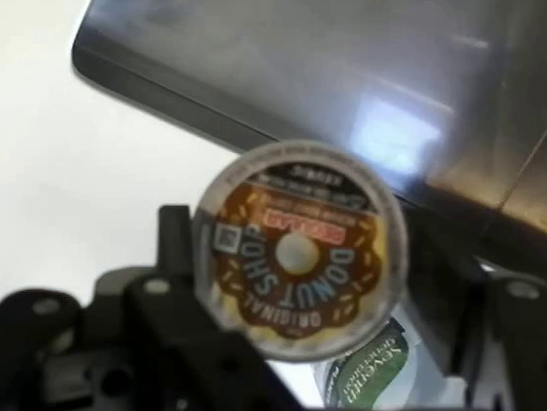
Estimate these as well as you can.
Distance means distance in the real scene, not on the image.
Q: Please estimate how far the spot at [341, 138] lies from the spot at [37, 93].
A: 312 millimeters
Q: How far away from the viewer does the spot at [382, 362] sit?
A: 417 millimeters
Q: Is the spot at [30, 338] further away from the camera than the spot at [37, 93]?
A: no
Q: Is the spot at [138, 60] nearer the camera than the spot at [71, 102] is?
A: no
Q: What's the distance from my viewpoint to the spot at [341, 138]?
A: 657 millimeters
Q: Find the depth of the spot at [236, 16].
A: 600 millimeters
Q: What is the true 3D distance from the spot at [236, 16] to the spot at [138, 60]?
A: 90 millimeters
